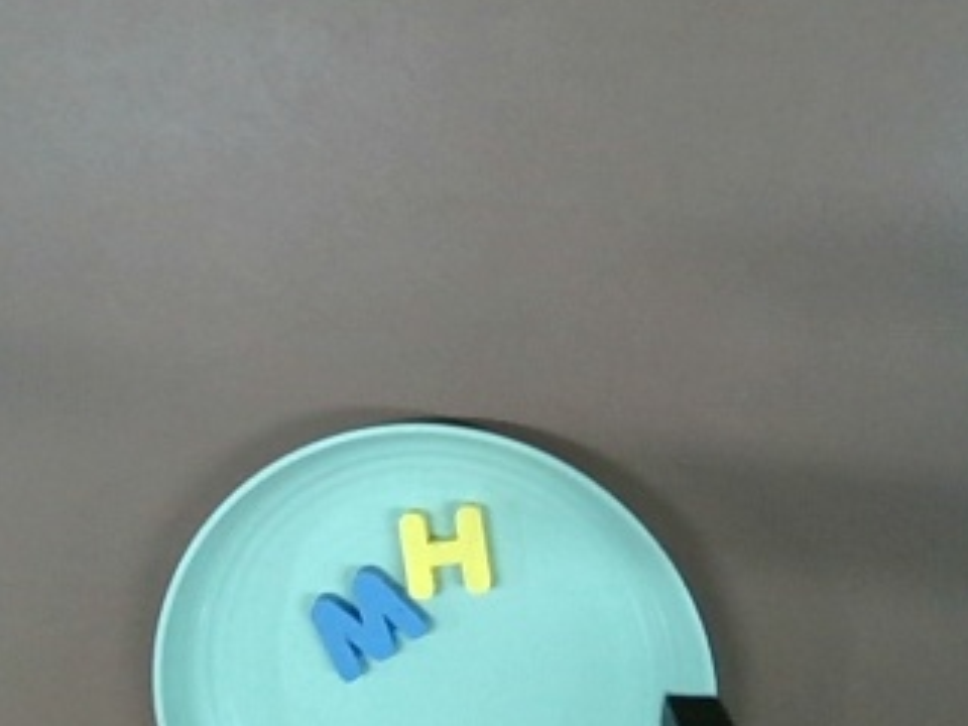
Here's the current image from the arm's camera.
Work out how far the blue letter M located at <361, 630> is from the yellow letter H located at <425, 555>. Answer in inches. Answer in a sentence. Between the blue letter M located at <361, 630> and the yellow letter H located at <425, 555>, the distance is 1.5 in.
